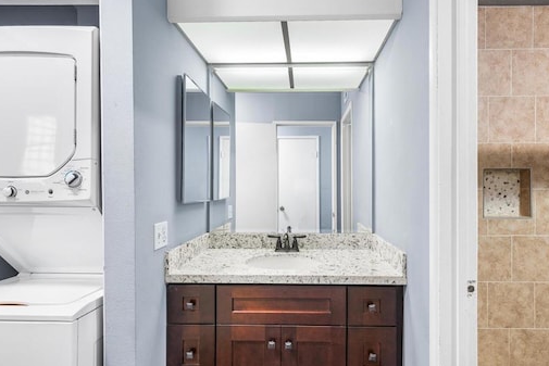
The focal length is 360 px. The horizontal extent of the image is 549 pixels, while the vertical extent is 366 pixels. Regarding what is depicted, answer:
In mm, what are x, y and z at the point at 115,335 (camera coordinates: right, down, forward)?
(-622, 601, 1452)

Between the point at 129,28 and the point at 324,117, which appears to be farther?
the point at 324,117

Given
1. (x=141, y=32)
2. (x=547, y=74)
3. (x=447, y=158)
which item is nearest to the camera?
(x=447, y=158)

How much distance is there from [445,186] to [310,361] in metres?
1.04

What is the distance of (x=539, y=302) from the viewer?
2.17 metres

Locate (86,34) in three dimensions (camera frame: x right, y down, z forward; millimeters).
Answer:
(-716, -571, 1427)

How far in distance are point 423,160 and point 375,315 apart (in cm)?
77

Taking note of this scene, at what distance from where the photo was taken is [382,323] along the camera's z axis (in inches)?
64.8

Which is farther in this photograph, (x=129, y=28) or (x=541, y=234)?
(x=541, y=234)

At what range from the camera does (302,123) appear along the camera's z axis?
2.40 m

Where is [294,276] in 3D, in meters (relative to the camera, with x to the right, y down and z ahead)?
(0.10, 0.44, 1.68)

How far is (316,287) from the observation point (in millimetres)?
1687

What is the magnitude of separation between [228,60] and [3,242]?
58.4 inches

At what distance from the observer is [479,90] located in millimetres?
2220

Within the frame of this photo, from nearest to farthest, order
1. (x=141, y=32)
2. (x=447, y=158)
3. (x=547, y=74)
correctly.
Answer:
(x=447, y=158) < (x=141, y=32) < (x=547, y=74)

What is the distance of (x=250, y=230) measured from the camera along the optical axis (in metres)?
2.39

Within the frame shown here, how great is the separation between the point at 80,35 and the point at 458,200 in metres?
1.54

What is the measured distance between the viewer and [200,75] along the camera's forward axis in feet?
7.23

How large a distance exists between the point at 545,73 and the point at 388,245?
1.56 m

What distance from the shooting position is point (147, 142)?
5.07 feet

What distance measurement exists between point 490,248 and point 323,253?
1.10m

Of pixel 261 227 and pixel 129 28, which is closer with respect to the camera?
pixel 129 28

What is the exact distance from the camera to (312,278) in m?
1.67
